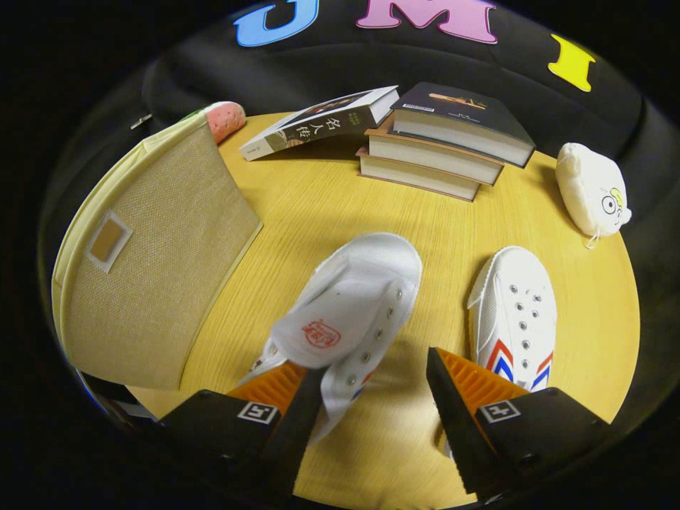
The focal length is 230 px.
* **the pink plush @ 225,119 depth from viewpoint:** 42.6 centimeters.
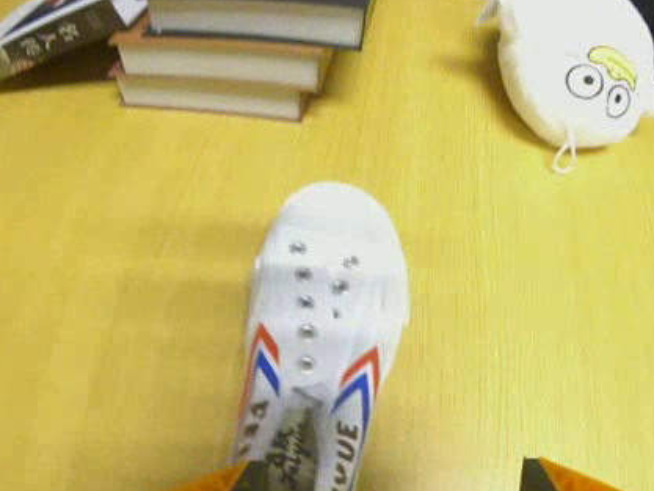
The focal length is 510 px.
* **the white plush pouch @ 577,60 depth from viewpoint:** 33.6 centimeters.
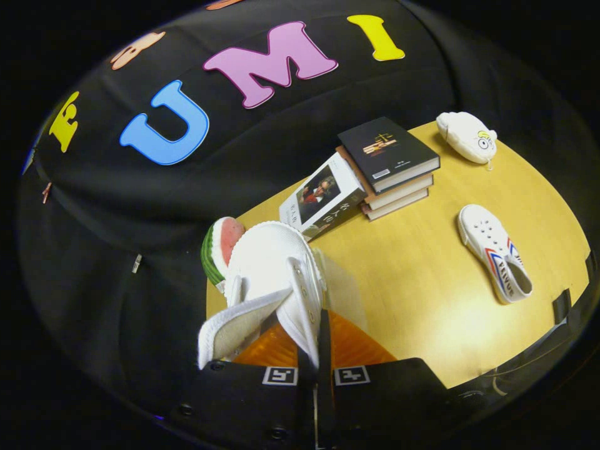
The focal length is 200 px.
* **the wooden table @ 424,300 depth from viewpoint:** 31.6 centimeters.
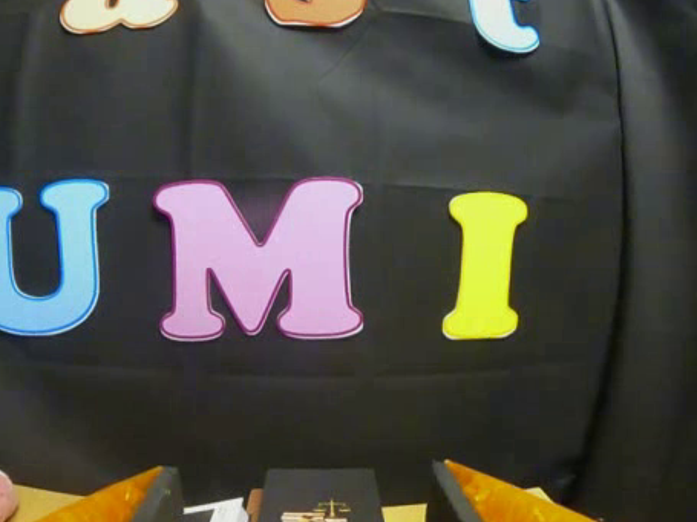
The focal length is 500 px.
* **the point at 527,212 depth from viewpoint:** 93.3 centimeters.
